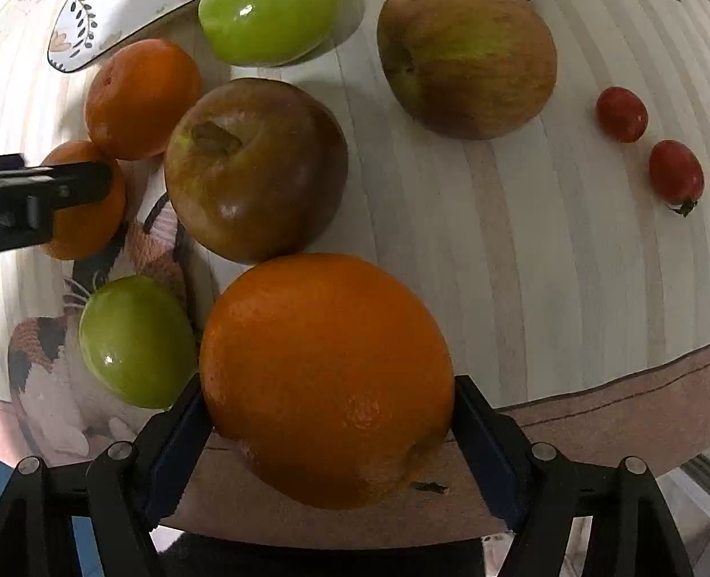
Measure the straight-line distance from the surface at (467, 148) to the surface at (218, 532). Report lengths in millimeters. 240 mm
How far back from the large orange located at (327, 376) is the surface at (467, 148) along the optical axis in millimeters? 56 mm
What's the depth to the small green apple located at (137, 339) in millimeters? 114 mm
